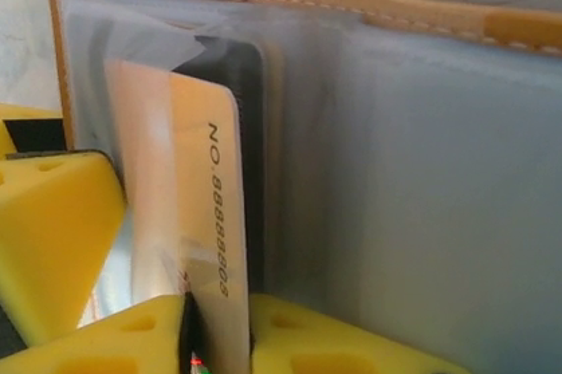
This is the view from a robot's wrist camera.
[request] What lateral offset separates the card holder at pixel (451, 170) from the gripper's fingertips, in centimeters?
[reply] 2.9 centimeters right
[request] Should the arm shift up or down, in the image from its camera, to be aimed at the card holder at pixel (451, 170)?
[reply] up
